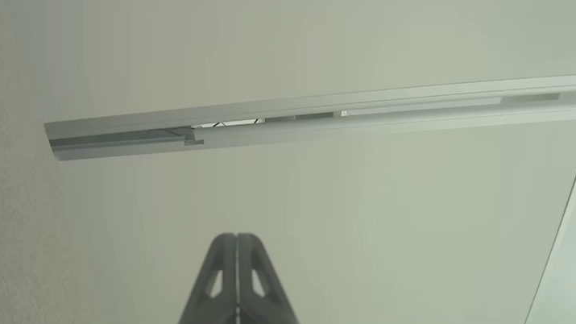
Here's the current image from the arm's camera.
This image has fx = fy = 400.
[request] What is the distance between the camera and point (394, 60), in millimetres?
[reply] 555 millimetres
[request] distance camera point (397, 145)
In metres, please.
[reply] 0.63 metres
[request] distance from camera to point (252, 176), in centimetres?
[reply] 60 centimetres
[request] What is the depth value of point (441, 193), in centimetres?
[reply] 66 centimetres
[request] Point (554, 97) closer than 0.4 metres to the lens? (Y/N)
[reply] N
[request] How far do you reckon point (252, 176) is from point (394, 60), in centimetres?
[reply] 25 centimetres
